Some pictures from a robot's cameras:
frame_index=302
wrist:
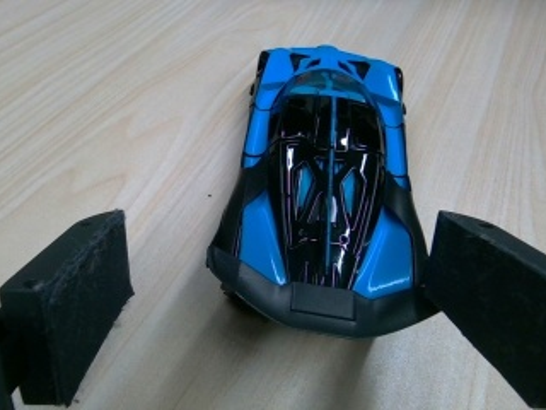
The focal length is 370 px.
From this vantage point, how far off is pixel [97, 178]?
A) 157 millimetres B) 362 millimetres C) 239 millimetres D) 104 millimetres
A

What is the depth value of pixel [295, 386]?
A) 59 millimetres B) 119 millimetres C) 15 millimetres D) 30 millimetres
B

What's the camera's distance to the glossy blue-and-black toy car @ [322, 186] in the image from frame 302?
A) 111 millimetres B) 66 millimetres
A

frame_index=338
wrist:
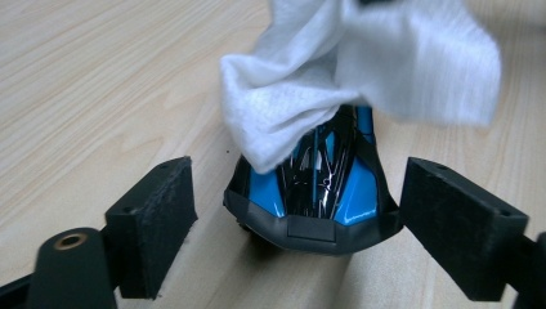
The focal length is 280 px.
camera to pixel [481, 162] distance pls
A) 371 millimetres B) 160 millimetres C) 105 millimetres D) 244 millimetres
B

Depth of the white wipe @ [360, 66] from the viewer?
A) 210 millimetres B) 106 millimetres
B

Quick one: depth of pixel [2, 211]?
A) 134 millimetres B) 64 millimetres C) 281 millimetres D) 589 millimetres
A

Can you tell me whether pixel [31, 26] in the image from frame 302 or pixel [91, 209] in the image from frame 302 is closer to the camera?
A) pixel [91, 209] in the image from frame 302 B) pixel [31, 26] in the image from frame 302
A

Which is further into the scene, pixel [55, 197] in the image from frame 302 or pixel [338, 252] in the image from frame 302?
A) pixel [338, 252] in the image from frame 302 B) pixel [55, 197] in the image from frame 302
B

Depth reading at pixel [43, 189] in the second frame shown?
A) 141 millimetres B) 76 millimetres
A

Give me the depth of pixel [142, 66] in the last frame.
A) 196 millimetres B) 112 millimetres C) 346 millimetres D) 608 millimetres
A

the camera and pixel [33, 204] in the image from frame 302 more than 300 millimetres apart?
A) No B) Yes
A

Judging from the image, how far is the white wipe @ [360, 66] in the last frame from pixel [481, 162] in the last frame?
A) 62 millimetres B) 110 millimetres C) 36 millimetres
B

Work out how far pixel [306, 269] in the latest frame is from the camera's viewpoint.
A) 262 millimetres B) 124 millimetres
B

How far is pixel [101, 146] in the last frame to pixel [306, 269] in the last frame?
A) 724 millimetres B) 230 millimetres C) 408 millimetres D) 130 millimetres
D

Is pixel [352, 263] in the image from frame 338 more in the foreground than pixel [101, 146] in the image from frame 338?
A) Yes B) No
A

